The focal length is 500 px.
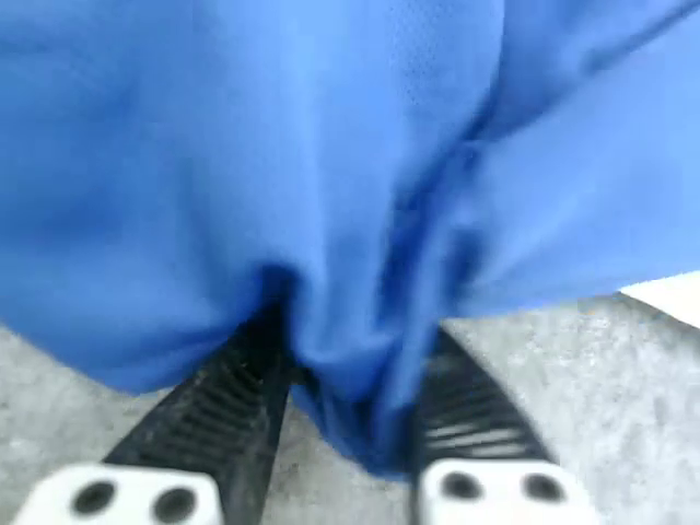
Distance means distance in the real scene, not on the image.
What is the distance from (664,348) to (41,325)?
0.549 feet

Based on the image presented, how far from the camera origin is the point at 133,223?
0.111 meters

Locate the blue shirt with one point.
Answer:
(328, 164)

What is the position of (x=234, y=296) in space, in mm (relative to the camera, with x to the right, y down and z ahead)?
(-25, 9, 113)

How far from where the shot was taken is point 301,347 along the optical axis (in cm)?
11.1

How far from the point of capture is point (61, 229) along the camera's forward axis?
0.358 feet

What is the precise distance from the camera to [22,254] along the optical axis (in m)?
0.108

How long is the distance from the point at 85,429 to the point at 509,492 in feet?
0.341

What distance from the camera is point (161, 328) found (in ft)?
0.374

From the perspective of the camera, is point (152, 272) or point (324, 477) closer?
point (152, 272)

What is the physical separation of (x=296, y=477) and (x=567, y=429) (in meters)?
0.081

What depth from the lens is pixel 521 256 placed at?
0.369 feet

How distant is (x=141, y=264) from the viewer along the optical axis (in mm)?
112

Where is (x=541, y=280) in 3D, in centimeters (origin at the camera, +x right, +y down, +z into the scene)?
(4.6, 0.6, 11.7)

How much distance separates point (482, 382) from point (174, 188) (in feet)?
0.247

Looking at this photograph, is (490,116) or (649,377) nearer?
(490,116)

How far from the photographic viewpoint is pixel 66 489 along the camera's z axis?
7.2 cm

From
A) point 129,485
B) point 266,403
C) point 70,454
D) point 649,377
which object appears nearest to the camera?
point 129,485
